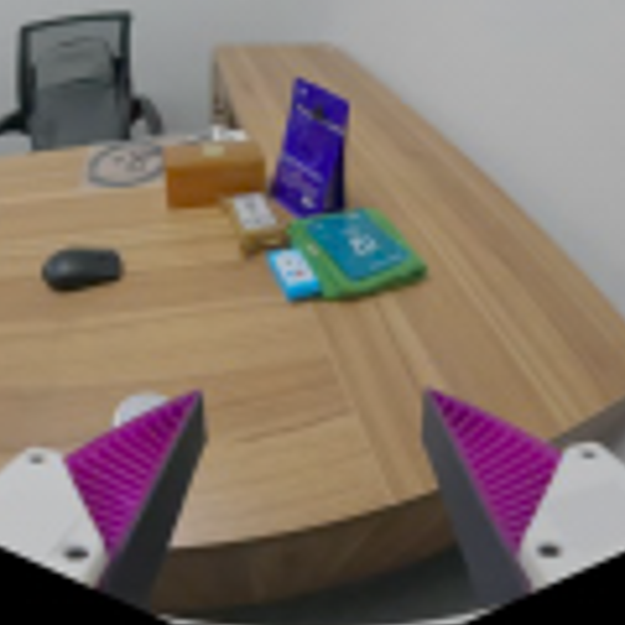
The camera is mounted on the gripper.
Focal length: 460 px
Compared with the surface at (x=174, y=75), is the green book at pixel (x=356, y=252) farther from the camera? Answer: no
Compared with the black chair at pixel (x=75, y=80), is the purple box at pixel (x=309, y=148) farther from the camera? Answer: no
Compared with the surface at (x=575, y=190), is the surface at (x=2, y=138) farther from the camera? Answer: yes
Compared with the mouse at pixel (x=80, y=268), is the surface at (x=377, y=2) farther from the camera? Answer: yes
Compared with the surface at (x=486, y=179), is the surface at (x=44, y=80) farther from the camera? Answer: yes
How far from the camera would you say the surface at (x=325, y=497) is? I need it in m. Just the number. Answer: 0.395
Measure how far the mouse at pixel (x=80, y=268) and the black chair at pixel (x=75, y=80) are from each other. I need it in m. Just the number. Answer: 0.990
